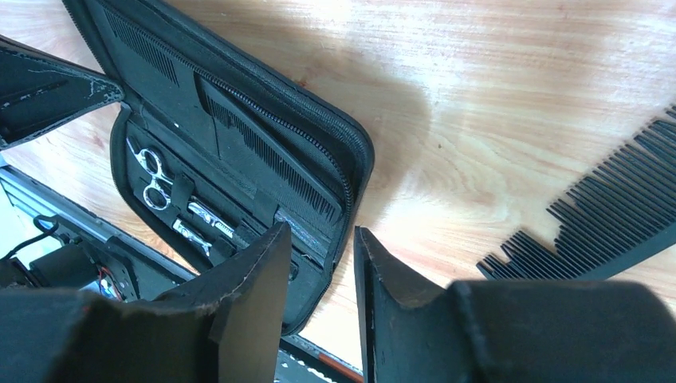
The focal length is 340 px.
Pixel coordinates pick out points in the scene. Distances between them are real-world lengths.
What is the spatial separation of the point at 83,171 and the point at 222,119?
0.295 meters

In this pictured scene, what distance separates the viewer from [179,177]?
0.264 meters

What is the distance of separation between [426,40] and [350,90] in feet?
0.140

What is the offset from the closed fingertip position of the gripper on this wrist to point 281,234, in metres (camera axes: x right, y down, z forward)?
(-0.014, -0.001, -0.021)

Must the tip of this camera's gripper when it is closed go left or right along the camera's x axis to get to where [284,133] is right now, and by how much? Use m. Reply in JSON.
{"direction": "left", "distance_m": 0.019}

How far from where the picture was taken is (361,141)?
157mm

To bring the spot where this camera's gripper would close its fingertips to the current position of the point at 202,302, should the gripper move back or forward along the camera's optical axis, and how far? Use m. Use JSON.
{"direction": "back", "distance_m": 0.082}

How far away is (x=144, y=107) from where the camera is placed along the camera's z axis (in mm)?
248

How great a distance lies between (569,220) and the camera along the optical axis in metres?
0.136

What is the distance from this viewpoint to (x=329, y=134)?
162 mm

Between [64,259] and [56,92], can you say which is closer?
[56,92]

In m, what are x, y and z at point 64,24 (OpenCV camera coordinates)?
(-0.222, -0.136, 0.279)

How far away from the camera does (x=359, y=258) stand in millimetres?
108

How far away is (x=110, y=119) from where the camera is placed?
30.4 cm

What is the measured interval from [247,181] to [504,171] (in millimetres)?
150

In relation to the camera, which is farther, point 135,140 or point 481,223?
point 135,140

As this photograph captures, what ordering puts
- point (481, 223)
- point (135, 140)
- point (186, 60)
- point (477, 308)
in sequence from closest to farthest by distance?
point (477, 308)
point (481, 223)
point (186, 60)
point (135, 140)

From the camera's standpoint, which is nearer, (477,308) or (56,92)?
(477,308)

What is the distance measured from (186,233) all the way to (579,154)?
0.896ft

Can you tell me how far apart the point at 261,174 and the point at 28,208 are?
0.624 m

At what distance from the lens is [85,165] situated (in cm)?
38.0

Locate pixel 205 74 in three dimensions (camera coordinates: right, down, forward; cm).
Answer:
(-6.8, -6.1, 17.9)

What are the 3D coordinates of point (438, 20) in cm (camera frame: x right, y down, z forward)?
(4.1, -6.6, 13.2)

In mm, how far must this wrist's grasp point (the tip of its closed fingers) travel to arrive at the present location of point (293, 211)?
61

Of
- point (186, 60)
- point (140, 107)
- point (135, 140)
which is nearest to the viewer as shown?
point (186, 60)

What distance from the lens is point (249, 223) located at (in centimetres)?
24.0
